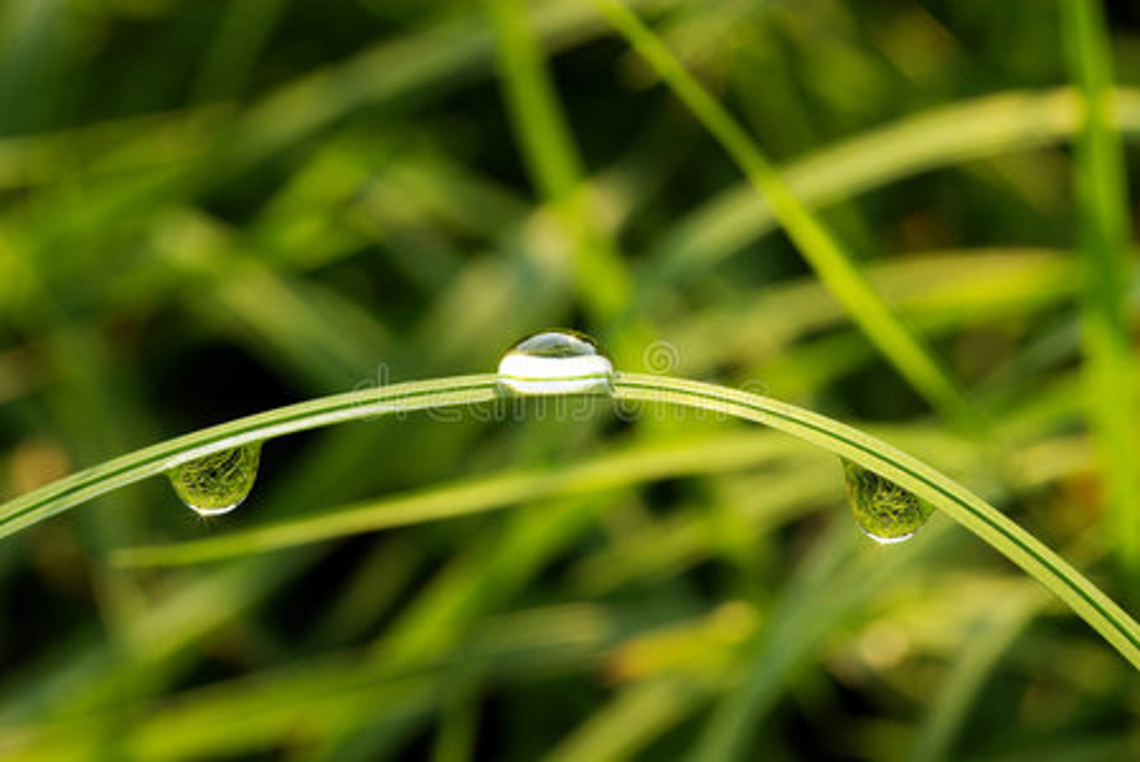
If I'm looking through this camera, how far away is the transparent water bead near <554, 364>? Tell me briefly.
The depth is 6.5 centimetres.
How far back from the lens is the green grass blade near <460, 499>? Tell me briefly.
8.8 centimetres.
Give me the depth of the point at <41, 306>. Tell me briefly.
Around 11.3 centimetres.
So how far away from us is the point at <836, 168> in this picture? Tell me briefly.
It's 10.7 centimetres away.
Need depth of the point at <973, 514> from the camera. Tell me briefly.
Maybe 6.3 centimetres.
